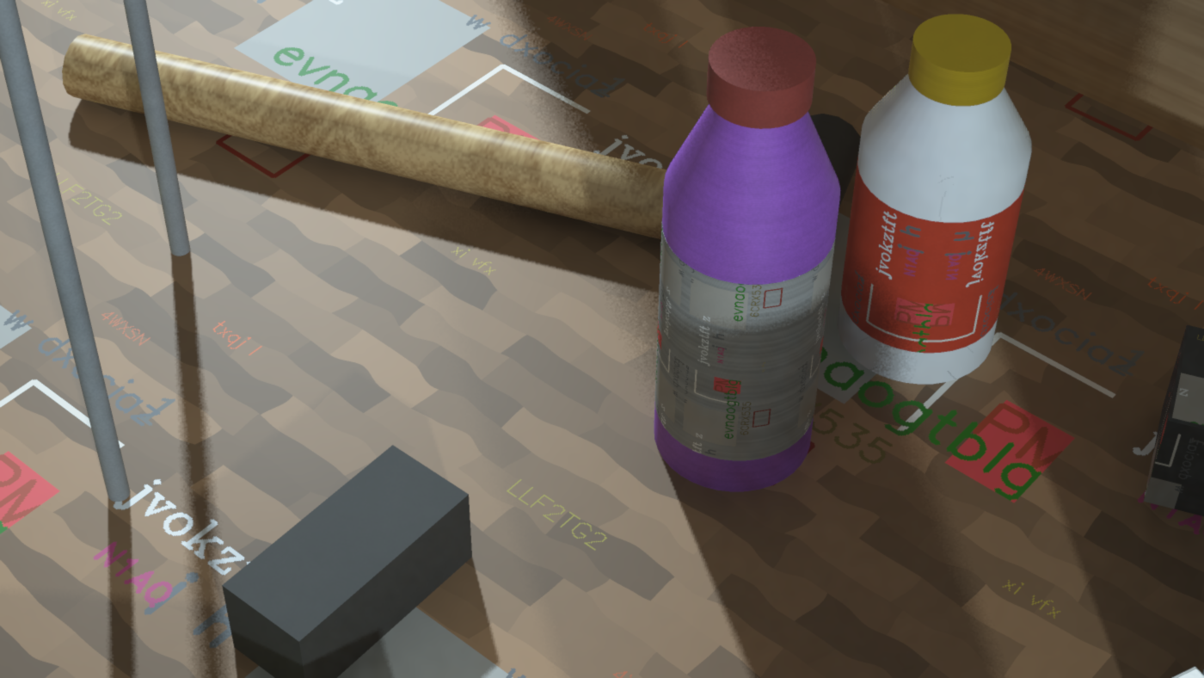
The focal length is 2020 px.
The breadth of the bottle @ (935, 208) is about 5.3 cm.
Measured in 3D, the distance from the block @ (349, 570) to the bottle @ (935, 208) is 21.3 cm.
